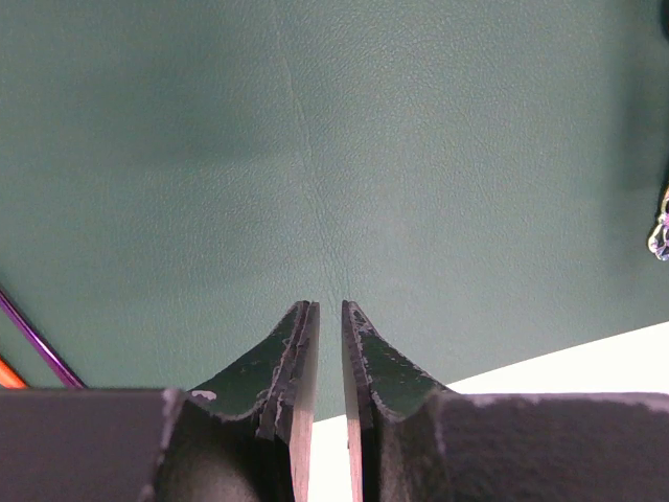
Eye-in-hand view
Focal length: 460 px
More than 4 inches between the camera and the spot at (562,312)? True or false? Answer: true
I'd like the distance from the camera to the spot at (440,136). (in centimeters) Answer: It's 17.9 centimeters away.
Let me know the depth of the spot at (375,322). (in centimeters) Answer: The spot at (375,322) sits about 21.6 centimeters away.
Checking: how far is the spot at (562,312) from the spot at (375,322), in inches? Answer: About 4.0 inches apart.
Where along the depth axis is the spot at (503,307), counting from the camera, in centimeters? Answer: Approximately 22.6 centimeters.
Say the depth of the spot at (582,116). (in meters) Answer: Roughly 0.186 meters.
